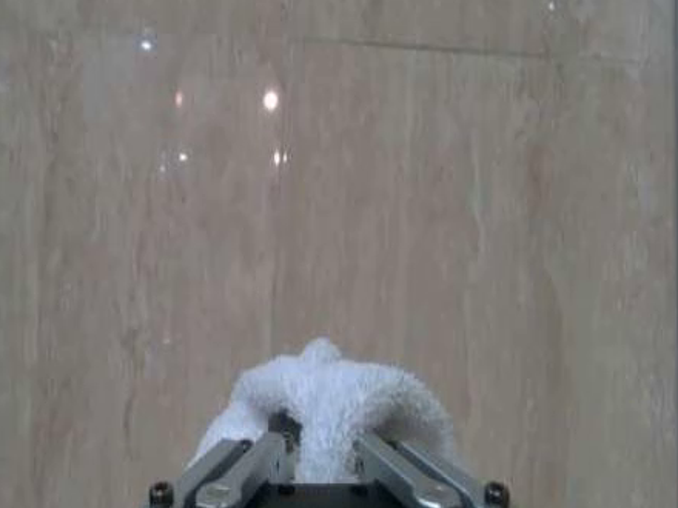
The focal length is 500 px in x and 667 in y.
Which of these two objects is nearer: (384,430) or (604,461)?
(384,430)

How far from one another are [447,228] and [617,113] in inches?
4.51

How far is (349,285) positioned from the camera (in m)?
0.312

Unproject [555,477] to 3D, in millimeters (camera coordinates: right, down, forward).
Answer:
(122, 96, 298)

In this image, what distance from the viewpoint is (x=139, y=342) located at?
0.309 m

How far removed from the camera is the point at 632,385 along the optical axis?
0.304 meters

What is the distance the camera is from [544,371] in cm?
30.5

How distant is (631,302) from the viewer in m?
0.309

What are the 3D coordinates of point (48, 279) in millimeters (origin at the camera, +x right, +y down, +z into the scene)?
(-193, 13, 313)

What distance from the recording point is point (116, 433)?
30.3 cm

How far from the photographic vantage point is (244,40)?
33.3 cm

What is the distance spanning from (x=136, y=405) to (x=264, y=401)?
0.515 feet

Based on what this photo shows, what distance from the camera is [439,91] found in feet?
1.071

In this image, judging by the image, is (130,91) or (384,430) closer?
(384,430)

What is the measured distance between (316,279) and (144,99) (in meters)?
0.149

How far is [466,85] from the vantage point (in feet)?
1.071

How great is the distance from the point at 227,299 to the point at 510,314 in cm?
17.2

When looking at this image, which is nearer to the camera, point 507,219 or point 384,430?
point 384,430

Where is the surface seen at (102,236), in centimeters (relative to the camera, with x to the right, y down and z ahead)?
(-15.6, -0.9, 31.6)

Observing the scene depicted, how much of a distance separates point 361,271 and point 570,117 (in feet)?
0.478

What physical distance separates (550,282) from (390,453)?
188 mm
